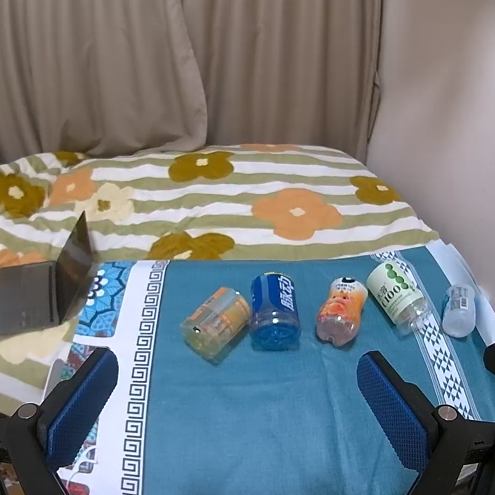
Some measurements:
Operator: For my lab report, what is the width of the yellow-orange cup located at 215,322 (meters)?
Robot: Approximately 0.058 m.
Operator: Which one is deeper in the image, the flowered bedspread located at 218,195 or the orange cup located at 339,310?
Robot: The flowered bedspread.
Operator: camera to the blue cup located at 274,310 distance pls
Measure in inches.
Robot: Approximately 12.9 in.
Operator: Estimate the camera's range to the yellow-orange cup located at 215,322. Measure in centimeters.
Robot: Approximately 33.0 cm.
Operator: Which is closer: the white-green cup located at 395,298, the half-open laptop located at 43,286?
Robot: The white-green cup.
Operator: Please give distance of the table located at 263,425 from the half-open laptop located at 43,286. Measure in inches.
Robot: Approximately 27.5 in.
